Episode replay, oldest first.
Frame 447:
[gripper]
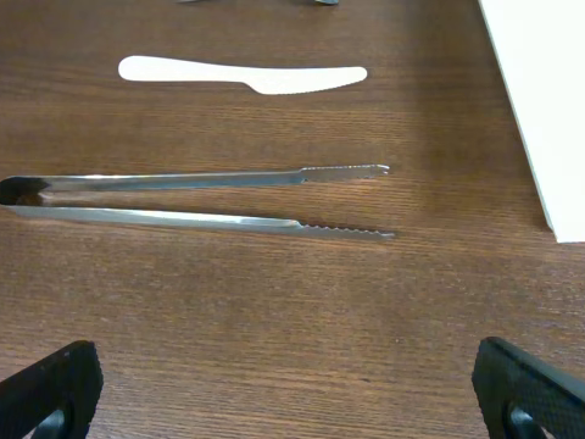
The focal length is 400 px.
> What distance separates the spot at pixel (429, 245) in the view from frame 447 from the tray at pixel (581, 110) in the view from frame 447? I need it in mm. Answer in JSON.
{"result_mm": 127}
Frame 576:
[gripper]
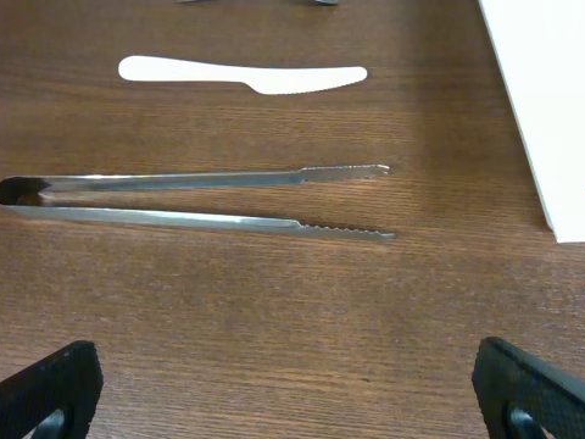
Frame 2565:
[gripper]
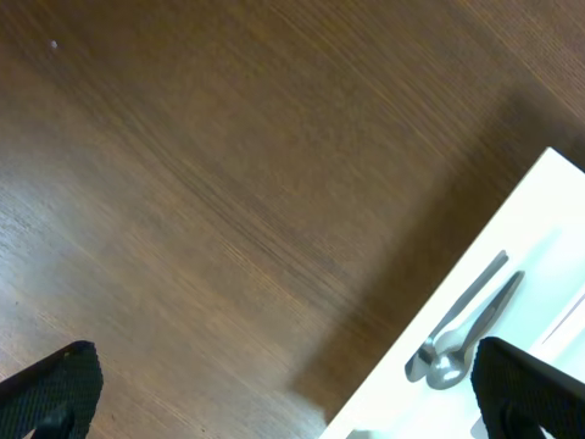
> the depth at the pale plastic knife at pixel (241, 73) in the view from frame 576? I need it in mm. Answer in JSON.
{"result_mm": 274}
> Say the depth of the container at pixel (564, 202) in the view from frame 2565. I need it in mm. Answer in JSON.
{"result_mm": 301}
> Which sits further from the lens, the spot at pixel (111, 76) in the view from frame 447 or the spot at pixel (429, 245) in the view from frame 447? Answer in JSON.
{"result": "spot at pixel (111, 76) in the view from frame 447"}
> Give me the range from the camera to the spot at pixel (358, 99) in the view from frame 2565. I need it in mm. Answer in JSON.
{"result_mm": 337}
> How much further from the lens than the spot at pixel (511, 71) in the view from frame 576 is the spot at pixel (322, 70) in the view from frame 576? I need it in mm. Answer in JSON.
{"result_mm": 77}
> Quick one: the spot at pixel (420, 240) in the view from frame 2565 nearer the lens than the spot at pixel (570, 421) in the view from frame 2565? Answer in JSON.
{"result": false}
